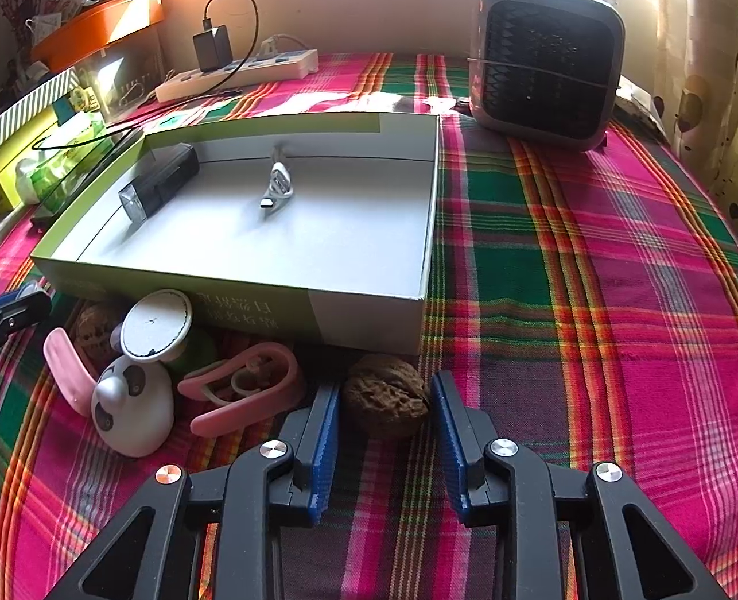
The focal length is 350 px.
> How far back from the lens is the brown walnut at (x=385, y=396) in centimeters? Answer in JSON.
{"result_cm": 11}
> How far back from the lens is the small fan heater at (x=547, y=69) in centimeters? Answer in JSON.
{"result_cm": 19}
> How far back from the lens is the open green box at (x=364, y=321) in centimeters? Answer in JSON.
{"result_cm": 12}
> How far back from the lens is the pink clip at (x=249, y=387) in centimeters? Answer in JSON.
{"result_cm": 12}
